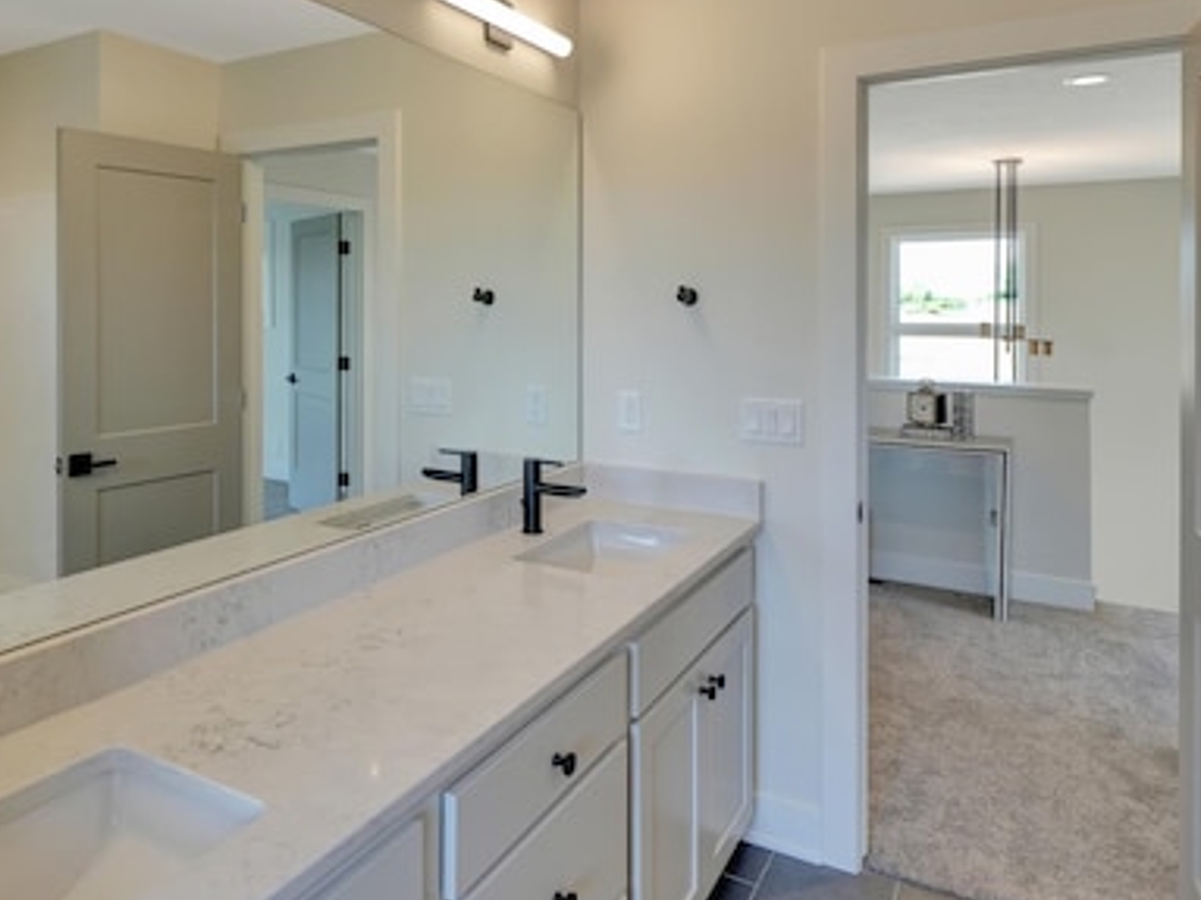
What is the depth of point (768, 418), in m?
2.342
